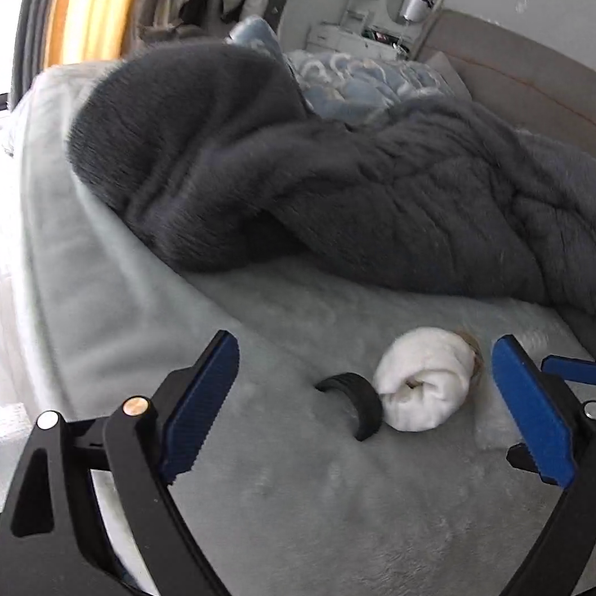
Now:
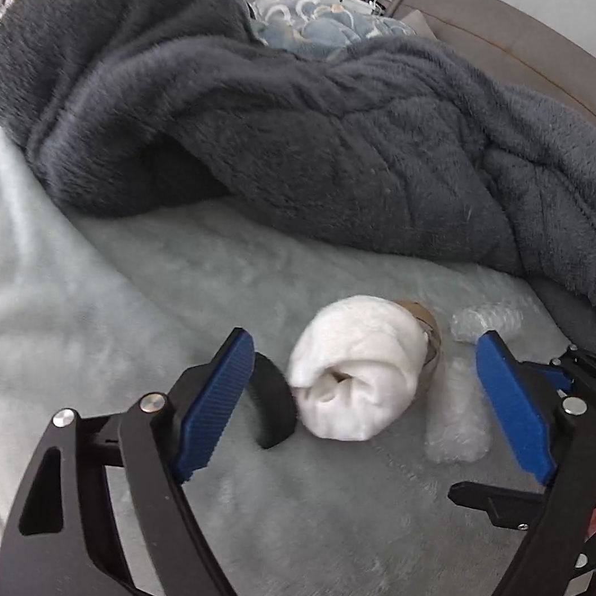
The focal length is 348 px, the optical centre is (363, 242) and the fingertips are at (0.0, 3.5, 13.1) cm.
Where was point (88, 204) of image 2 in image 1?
[196, 263]
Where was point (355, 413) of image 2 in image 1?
[427, 408]
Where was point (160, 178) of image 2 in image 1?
[252, 241]
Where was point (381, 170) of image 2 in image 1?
[430, 228]
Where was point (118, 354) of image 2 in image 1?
[244, 380]
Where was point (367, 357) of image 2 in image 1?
[436, 367]
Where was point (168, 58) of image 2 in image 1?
[267, 152]
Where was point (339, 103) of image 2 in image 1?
[391, 171]
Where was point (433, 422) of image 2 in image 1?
[479, 418]
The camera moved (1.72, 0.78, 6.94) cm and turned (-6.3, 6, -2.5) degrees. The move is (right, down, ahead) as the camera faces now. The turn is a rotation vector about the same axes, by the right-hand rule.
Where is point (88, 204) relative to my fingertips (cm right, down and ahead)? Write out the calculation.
In image 1: (196, 263)
Lens distortion: too large to triangulate
Estimated depth ≈ 16.5 cm
Right of the camera ≈ -17.1 cm
Down from the camera ≈ -2.4 cm
From the fingertips = (right, down, depth) - fingertips = (-17.1, -2.4, 16.5) - (0.0, 3.5, 13.1) = (-17.1, -5.9, 3.4) cm
Would closing now pinch that exact spot? no
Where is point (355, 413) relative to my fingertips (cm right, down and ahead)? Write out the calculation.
In image 1: (427, 408)
Lens distortion: too large to triangulate
Estimated depth ≈ 12.8 cm
Right of the camera ≈ -0.3 cm
Down from the camera ≈ 6.9 cm
From the fingertips = (right, down, depth) - fingertips = (-0.3, 6.9, 12.8) - (0.0, 3.5, 13.1) = (-0.3, 3.4, -0.3) cm
Would closing now pinch that exact spot? no
